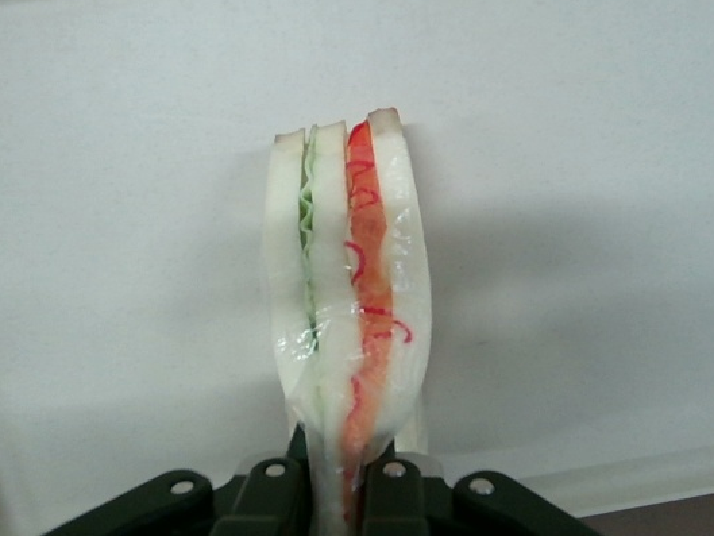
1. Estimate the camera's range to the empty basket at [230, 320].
not visible
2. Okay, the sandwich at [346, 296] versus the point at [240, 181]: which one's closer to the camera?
the sandwich at [346, 296]
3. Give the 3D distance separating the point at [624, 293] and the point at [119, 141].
22.6 centimetres
